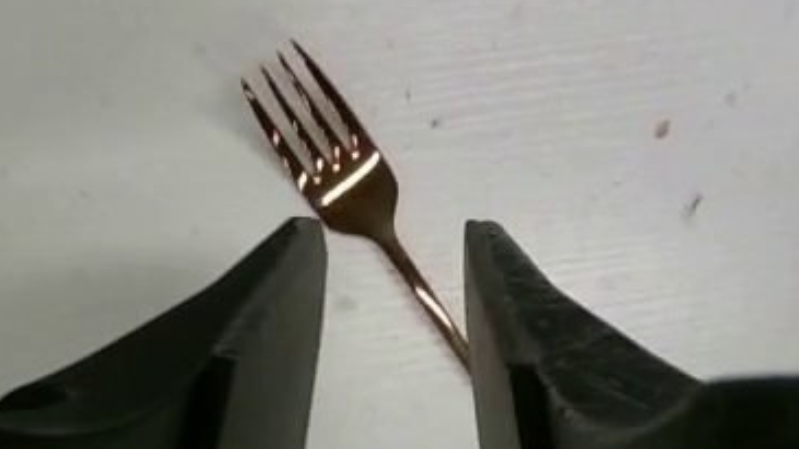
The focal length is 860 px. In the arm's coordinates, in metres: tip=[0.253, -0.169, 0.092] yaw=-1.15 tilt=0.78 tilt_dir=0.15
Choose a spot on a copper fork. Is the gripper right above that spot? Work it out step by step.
Copper fork: pixel (340, 171)
Where the gripper would land: (322, 160)
Offset right in the picture ~ 0.004 m
Offset up in the picture ~ -0.003 m
Picture right, in the arm's axes = (cos(yaw), sin(yaw)) = (cos(-1.15), sin(-1.15)) = (0.408, -0.913)
Picture up, in the arm's axes = (-sin(yaw), cos(yaw)) = (0.913, 0.408)
Move = offset right * picture right + offset up * picture up = 0.004 * (0.408, -0.913) + (-0.003) * (0.913, 0.408) = (-0.001, -0.005) m
Goal = tip + move = (0.253, -0.169) + (-0.001, -0.005) = (0.252, -0.174) m
Distance to move = sqrt((-0.001)**2 + (-0.005)**2) = 0.005 m
Lined up (within 0.02 m)? 0.005 < 0.02, so yes
